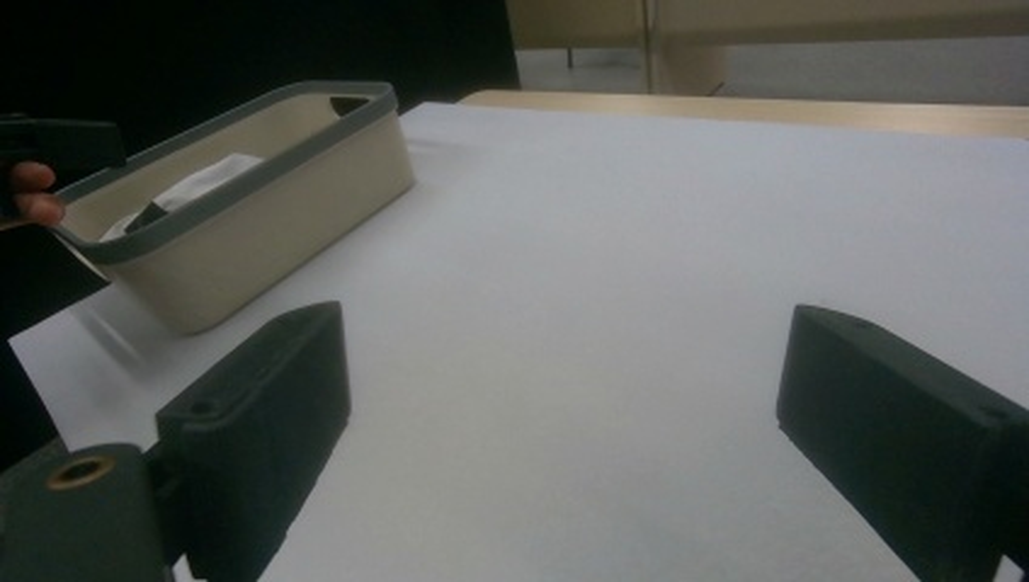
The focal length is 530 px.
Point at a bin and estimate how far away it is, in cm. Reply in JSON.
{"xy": [202, 260], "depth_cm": 36.3}
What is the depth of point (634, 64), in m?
2.589
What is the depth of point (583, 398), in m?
0.262
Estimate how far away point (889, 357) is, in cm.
7.2
